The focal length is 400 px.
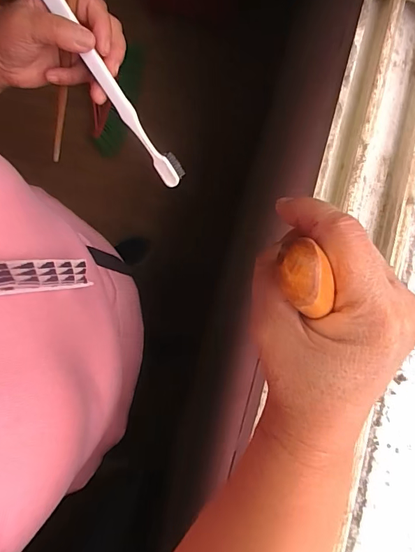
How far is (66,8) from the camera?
0.264 m

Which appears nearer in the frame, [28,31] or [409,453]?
[28,31]

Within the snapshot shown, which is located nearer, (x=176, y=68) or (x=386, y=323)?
(x=386, y=323)

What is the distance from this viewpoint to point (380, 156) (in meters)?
0.335

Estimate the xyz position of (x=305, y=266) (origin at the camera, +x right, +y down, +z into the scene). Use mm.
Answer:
(35, -5, 141)

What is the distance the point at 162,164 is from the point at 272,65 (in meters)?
1.140

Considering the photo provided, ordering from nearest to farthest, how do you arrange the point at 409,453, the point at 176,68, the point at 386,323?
the point at 386,323 → the point at 409,453 → the point at 176,68

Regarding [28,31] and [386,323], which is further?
[28,31]

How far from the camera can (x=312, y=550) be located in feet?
0.633

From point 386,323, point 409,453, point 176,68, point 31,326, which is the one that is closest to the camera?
point 386,323

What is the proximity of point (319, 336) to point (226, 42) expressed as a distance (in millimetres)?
1335

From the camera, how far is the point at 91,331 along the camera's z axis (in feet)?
1.031

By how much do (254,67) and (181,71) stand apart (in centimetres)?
25.7

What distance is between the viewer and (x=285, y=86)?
1.282 meters

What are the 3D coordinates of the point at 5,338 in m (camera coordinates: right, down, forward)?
(-0.113, 0.032, 0.230)

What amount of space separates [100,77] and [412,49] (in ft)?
0.927

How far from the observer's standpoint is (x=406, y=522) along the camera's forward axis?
0.310 m

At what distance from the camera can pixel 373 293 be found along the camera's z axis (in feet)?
0.511

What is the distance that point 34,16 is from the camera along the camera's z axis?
257 mm

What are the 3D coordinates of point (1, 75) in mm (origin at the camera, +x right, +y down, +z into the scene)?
(-171, -169, 305)

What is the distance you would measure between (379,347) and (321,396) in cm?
3.4

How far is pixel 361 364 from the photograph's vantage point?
6.43 inches

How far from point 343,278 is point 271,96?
4.379 ft
